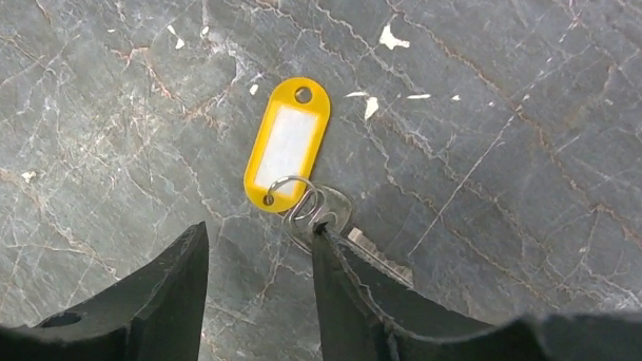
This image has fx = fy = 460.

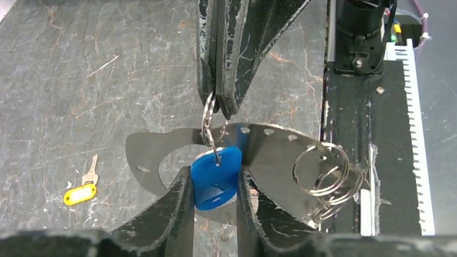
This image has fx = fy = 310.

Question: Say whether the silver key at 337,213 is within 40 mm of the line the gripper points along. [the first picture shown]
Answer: yep

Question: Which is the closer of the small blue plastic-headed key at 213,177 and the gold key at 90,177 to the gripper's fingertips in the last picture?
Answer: the small blue plastic-headed key

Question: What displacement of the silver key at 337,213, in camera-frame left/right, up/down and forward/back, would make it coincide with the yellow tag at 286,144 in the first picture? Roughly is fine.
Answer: 18 mm to the left, 25 mm up, 2 mm back

